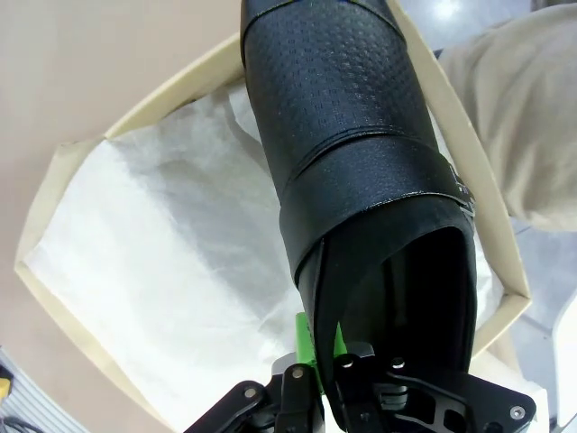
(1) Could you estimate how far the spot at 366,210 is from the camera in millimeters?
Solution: 89 millimeters
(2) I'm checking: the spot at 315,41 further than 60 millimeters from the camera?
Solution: Yes
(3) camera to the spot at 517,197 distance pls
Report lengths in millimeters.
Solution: 345 millimeters
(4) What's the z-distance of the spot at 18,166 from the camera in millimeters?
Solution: 259 millimeters
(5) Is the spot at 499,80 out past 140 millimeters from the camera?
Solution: Yes
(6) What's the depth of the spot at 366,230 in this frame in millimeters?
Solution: 90 millimeters
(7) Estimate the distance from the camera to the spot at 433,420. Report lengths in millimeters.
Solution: 88 millimeters
